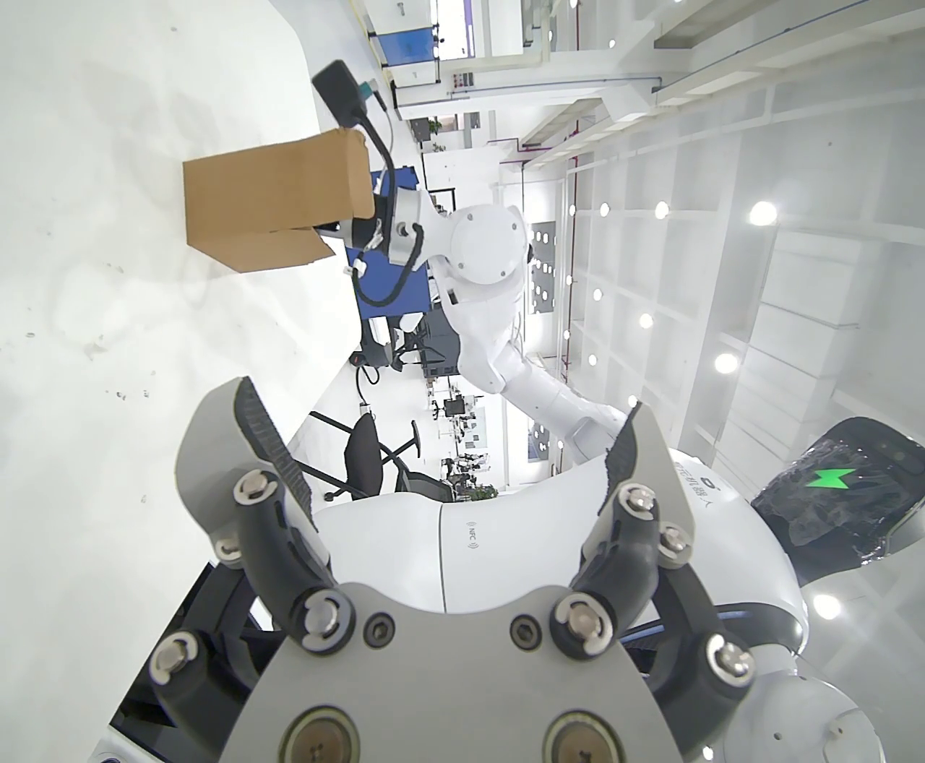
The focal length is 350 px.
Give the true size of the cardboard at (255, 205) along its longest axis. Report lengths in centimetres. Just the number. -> 17
